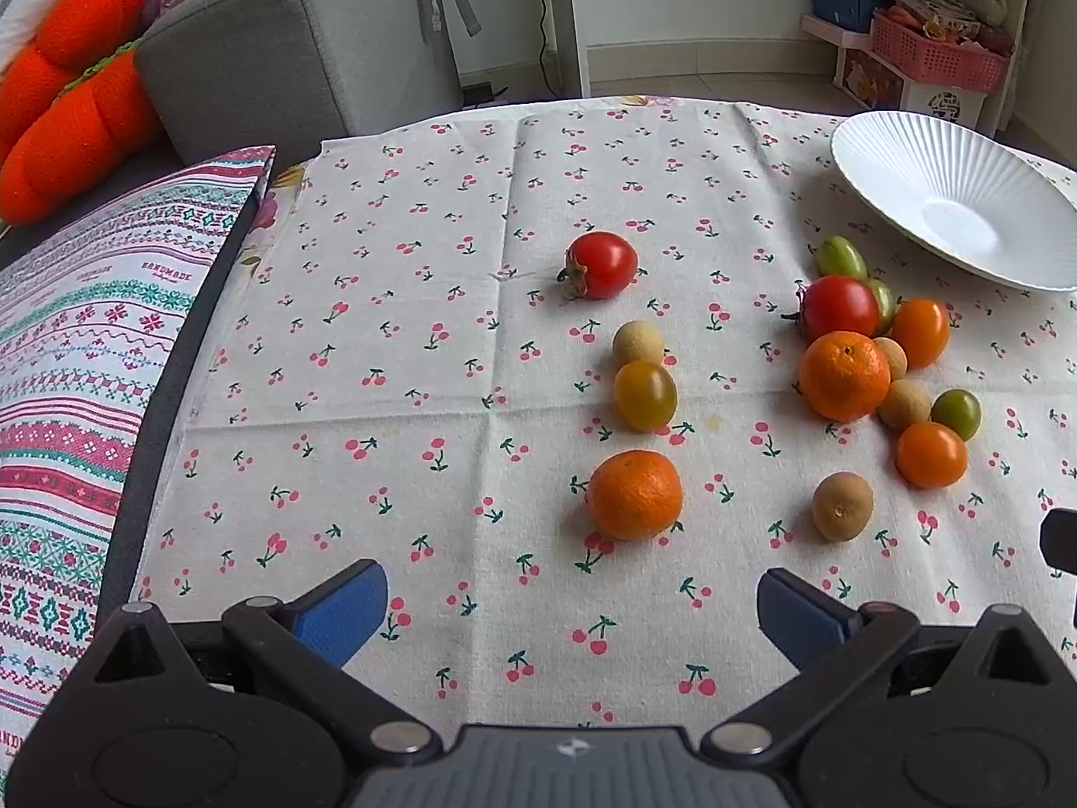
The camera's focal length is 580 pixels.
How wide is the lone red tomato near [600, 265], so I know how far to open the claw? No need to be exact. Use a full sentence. A gripper closing on the lone red tomato near [600, 265] needs an opening of about 38 mm.
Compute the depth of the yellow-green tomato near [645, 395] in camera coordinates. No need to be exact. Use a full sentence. The camera is separated from the yellow-green tomato near [645, 395] by 249 mm.
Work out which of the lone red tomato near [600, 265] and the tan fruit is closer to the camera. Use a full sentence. Between the lone red tomato near [600, 265] and the tan fruit, the lens is nearest to the tan fruit.
